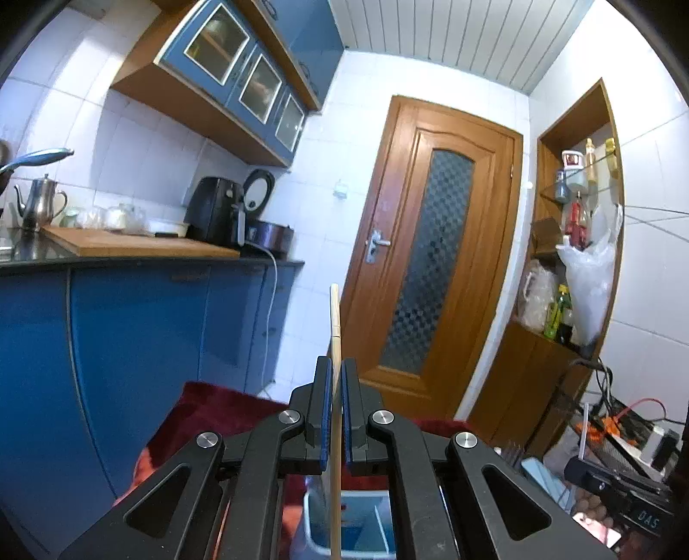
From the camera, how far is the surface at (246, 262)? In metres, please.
0.903 metres
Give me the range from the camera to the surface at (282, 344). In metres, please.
1.568 metres
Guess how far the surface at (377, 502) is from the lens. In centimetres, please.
17.8 centimetres
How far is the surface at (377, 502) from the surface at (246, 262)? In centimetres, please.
86.4 centimetres
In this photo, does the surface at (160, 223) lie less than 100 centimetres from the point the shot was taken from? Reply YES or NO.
YES
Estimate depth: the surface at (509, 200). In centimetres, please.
122.4 centimetres
